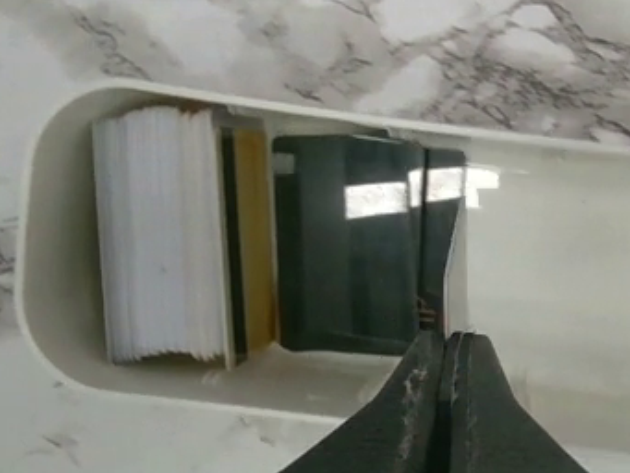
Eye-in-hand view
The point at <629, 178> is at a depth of 12 inches.
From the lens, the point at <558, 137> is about 12 inches away.
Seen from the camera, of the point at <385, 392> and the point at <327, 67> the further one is the point at <327, 67>.
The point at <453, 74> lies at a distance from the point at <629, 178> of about 3 inches.
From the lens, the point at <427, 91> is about 13 inches away.
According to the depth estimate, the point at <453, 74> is 13 inches from the camera.
